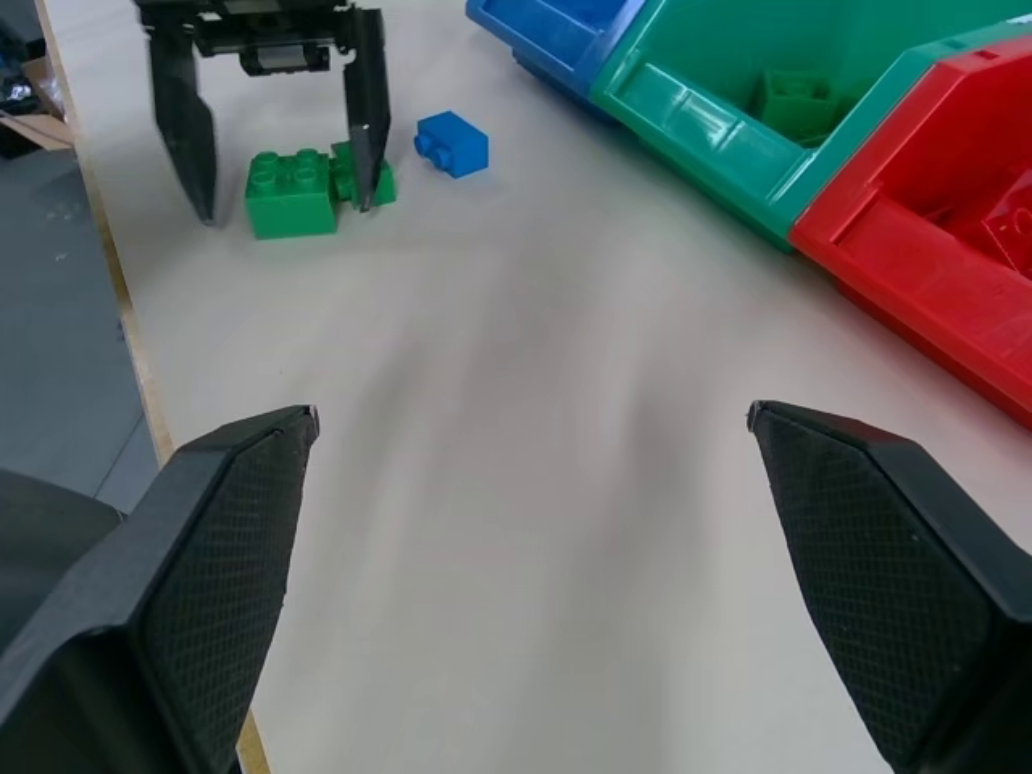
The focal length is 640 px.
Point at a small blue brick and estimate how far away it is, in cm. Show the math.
Pixel: (450, 145)
Edges: (418, 121), (486, 168)
Size in the image = √((486 - 418)² + (168 - 121)²) = 83 px
True size ≈ 3.6 cm
Depth = focal length × true size / size in the image = 640 × 3.6 / 83 = 27.8 cm
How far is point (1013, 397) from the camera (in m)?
0.177
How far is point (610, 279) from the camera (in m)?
0.236
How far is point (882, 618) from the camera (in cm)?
7.1
